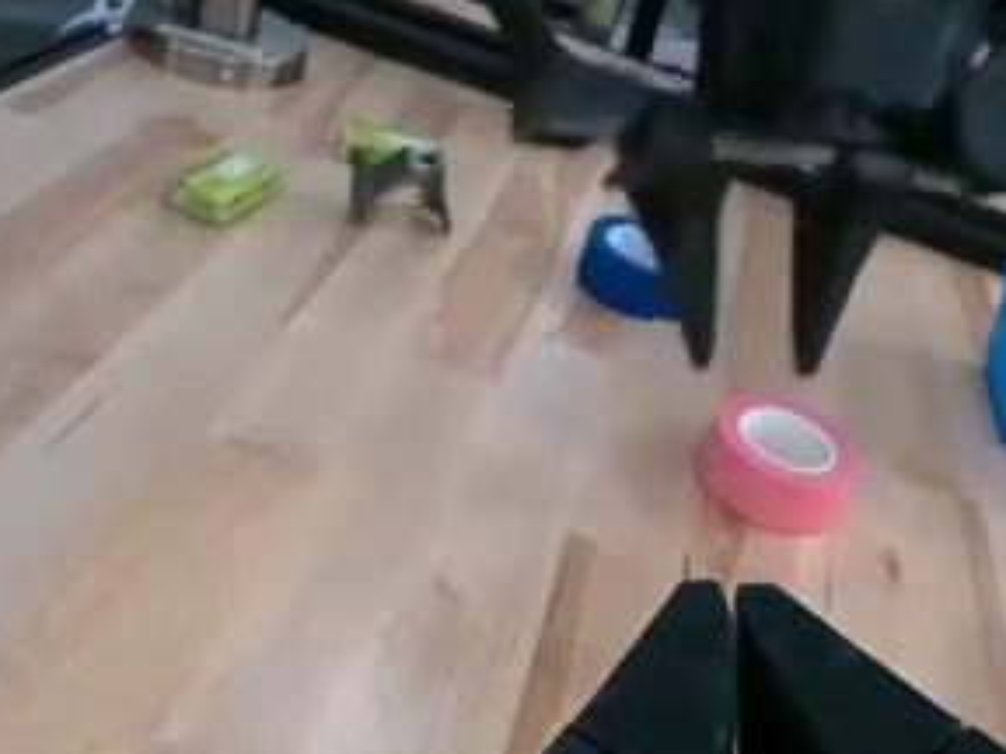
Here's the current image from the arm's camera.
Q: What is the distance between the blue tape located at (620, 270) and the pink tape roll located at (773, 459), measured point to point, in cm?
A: 15 cm.
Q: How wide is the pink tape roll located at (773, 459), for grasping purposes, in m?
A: 0.06 m.
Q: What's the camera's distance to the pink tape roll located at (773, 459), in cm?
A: 45 cm.
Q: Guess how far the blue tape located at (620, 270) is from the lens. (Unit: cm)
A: 55 cm.
